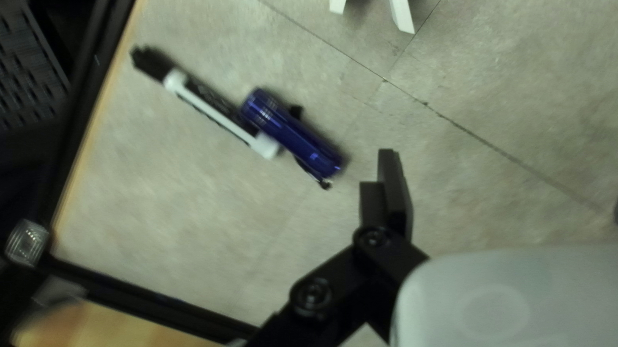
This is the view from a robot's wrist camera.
**Can I get the width of the blue flashlight at column 288, row 132?**
2cm

**what is distance of the blue flashlight at column 288, row 132 to the camera**
30cm

**how far apart the blue flashlight at column 288, row 132 and the white-and-black marker at column 217, row 110**
5cm

**the depth at the white-and-black marker at column 217, row 110?**
30cm

**how long is the blue flashlight at column 288, row 132**
9cm

